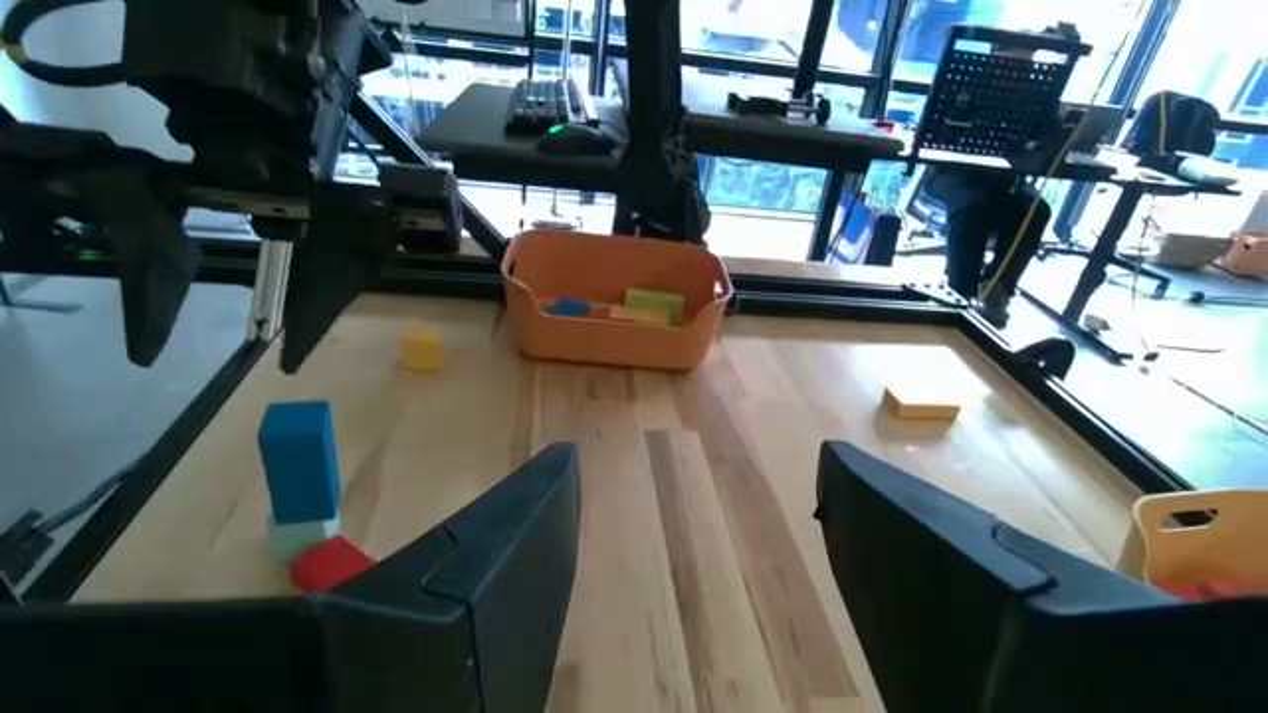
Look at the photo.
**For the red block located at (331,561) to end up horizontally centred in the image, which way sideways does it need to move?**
Right.

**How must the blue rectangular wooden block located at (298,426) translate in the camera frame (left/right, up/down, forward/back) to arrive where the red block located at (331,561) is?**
Right by 0.3 in, down by 3.0 in, forward by 0.9 in.

